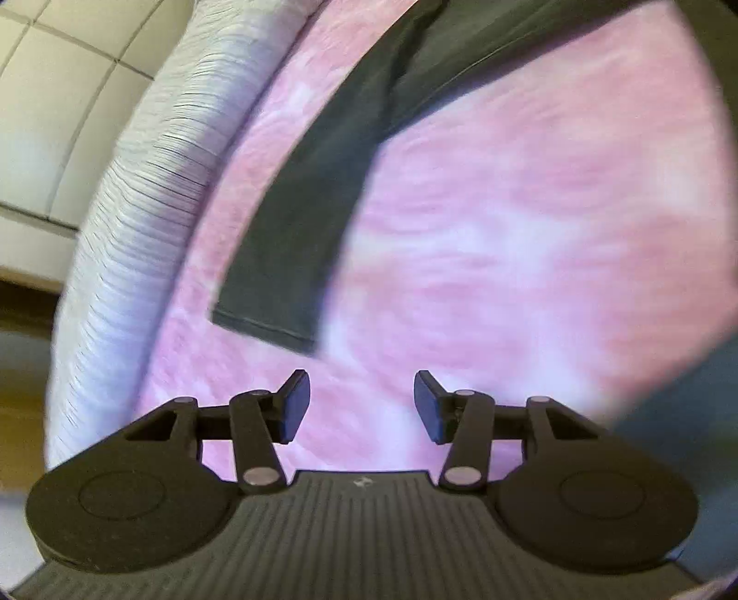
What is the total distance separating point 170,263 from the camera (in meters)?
0.442

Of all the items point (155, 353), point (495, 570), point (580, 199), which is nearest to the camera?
point (495, 570)

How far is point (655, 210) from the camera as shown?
157mm

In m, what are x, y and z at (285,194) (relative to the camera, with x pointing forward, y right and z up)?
(0.339, -0.089, 0.119)

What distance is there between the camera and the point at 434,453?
213 millimetres

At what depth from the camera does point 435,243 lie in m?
0.241

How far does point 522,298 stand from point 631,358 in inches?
3.21

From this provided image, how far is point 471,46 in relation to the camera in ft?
0.791

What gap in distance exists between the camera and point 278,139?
374 mm

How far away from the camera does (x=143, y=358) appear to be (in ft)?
1.544

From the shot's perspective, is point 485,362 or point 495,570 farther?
point 485,362

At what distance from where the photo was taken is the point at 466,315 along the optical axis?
22.0 centimetres

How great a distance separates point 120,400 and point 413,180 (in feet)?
1.893

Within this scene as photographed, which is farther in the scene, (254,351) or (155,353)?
(155,353)

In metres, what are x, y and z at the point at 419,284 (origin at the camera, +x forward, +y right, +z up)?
(0.243, 0.036, 0.016)

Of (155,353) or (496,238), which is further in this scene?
(155,353)

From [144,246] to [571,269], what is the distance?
504mm

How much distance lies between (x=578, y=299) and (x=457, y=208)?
10.6cm

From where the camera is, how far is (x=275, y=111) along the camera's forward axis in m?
0.395

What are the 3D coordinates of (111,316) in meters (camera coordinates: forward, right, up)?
(0.406, -0.387, -0.015)

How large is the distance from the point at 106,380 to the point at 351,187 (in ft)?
1.647

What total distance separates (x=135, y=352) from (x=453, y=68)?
1.896 feet

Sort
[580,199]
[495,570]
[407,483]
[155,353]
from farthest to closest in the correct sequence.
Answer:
[155,353] > [580,199] > [407,483] > [495,570]
